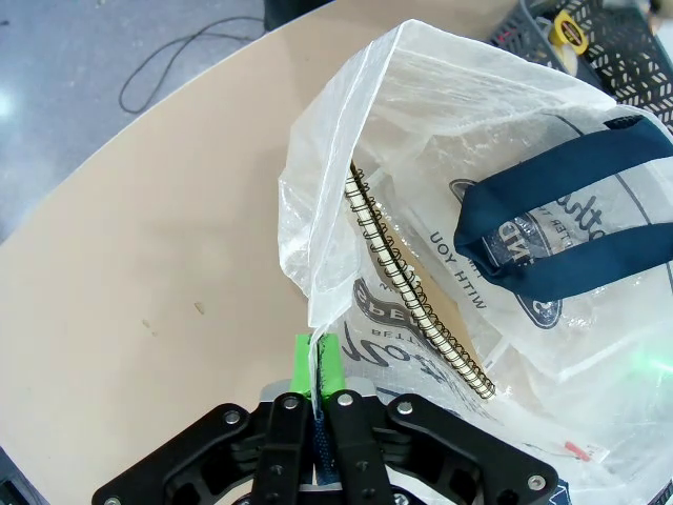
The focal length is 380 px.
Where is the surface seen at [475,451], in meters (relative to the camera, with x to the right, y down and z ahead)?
(0.034, 0.047, 0.081)

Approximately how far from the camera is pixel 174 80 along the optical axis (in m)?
1.105

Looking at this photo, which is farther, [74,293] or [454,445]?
[74,293]

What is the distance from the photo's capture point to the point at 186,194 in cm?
33.0

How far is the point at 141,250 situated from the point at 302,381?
0.907ft

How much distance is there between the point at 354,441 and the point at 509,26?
13.67 inches

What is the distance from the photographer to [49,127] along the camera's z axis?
41.10 inches

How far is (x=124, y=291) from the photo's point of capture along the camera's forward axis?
327 mm

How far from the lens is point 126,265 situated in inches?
12.84

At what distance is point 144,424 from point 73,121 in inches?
47.87

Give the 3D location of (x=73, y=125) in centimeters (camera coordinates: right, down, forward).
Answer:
(-92.6, -46.5, 105.9)

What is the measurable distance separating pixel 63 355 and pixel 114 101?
1.100 metres

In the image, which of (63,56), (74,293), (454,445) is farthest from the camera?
(63,56)

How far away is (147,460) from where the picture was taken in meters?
0.077

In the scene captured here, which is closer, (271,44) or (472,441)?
(472,441)

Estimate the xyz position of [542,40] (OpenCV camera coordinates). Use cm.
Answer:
(16.9, -17.8, 24.5)

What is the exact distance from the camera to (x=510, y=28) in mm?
272

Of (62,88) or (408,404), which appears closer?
(408,404)

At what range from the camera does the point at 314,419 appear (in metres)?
0.106

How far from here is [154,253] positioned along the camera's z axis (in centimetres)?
32.9

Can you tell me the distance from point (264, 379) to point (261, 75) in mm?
293

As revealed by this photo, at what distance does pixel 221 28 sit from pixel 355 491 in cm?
140.1

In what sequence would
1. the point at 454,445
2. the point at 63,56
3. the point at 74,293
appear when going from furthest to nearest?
1. the point at 63,56
2. the point at 74,293
3. the point at 454,445
